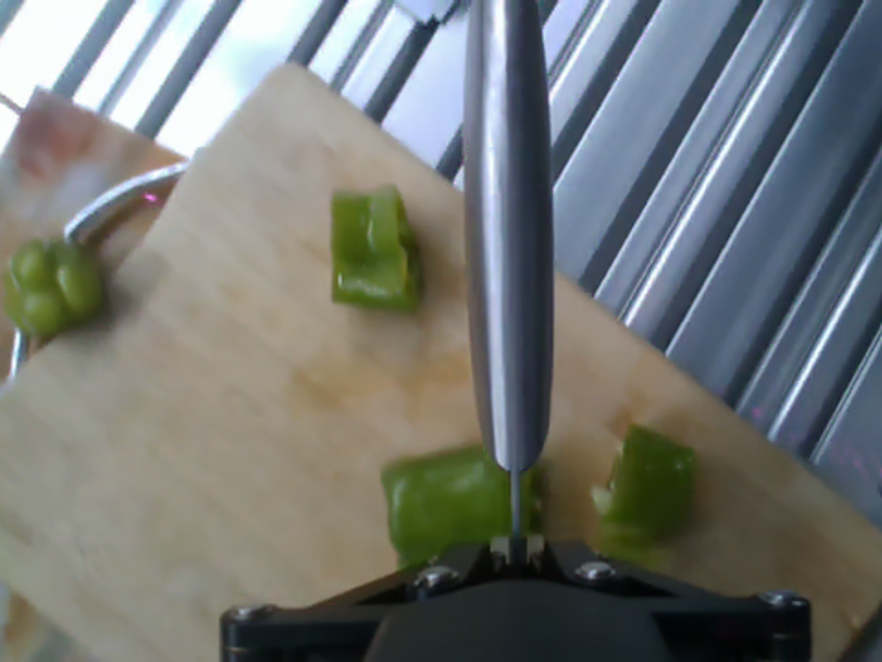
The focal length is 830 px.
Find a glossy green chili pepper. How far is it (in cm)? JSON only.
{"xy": [373, 245], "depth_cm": 32.1}
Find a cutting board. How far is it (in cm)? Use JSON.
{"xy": [162, 495], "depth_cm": 33.4}
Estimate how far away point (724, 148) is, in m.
0.37
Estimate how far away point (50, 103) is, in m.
0.36
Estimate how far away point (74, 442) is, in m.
0.33
